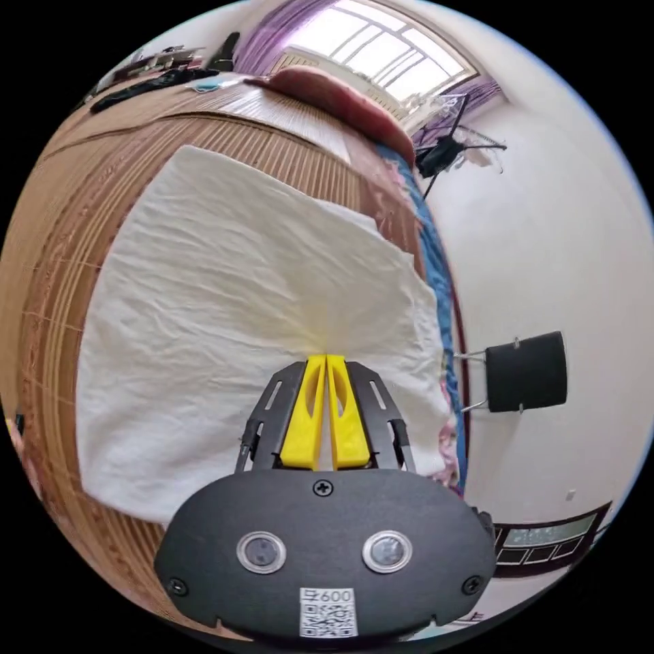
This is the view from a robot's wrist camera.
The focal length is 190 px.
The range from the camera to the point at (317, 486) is 43 mm.
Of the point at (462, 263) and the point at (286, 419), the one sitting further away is the point at (462, 263).
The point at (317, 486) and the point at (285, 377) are 57 mm apart.
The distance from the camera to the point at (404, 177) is 422 mm.
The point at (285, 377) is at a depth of 93 mm.
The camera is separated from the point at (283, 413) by 72 mm.
